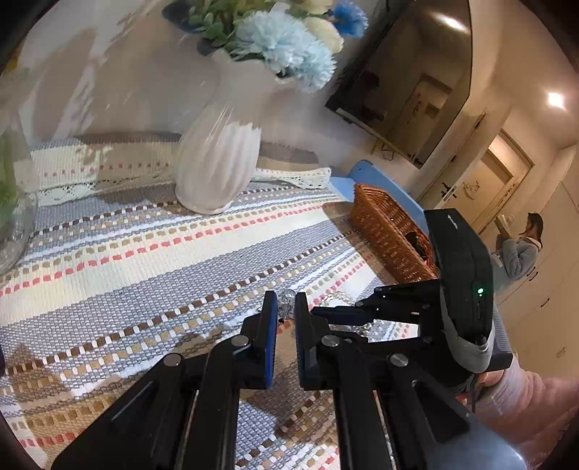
Pixel (344, 373) or pixel (135, 130): which one is nearer the camera? Tell me briefly.
Pixel (344, 373), I think.

Pixel (365, 270) or pixel (217, 145): which one is nearer the camera? Tell me briefly.
Pixel (217, 145), I think.

Pixel (353, 278) or pixel (135, 180): which one is nearer the camera? Tell me briefly.
Pixel (135, 180), I think.

Roughly how far is pixel (217, 145) from pixel (353, 278) in the actual scene? Tell me briefly.
I'd say 0.240 m.

What's the camera depth reading for pixel (227, 256)? Tell me briefly.
That's 0.221 m.

distance from pixel (227, 256) to pixel (135, 130)? Tell me briefly.
approx 0.212 m

